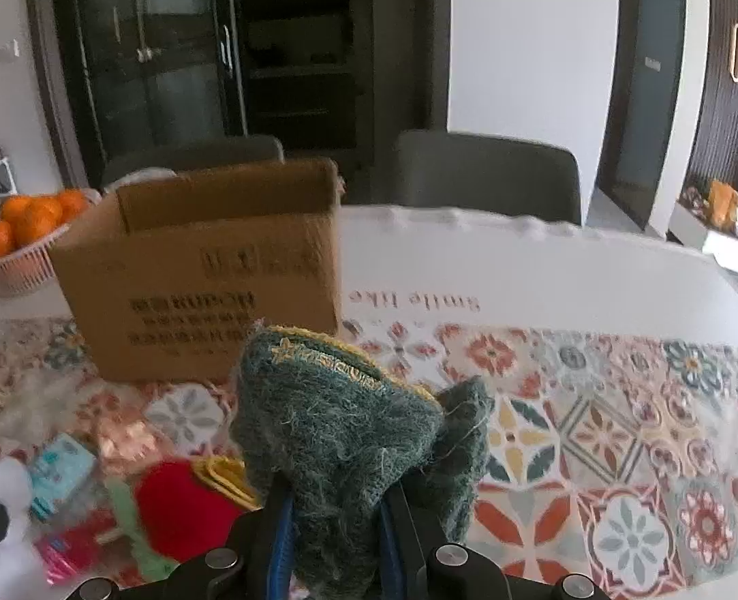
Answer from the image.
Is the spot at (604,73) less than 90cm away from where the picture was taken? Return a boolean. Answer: false
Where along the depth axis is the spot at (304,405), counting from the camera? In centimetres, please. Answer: 10.9cm
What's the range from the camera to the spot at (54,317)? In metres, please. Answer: 0.443m
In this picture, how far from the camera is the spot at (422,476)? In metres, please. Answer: 0.108m
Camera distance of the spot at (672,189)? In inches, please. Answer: 86.2in
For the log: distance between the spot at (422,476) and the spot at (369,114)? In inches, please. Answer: 65.8in
